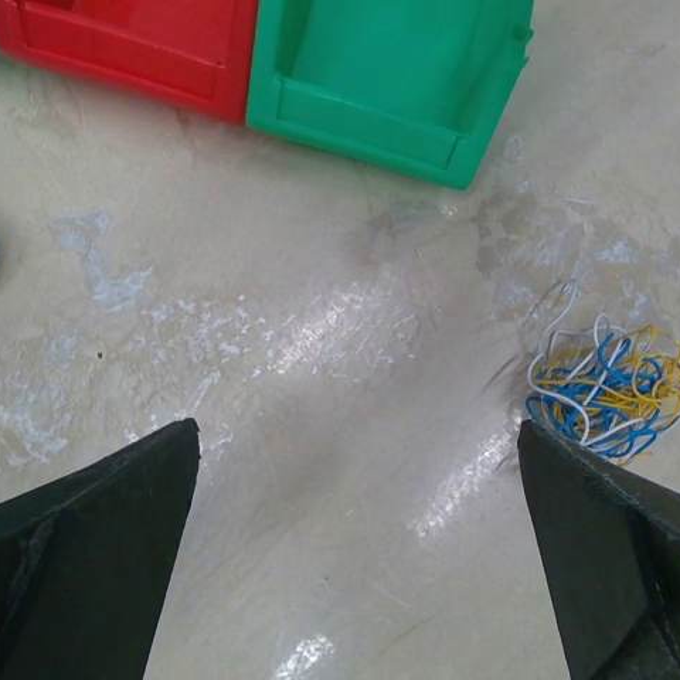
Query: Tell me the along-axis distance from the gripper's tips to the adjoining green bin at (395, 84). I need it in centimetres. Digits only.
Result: 24.8
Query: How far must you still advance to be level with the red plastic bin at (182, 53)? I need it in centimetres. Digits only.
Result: 19.5
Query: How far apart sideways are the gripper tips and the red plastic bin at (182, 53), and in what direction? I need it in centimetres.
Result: 8.8 left
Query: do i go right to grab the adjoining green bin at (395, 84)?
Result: Yep.
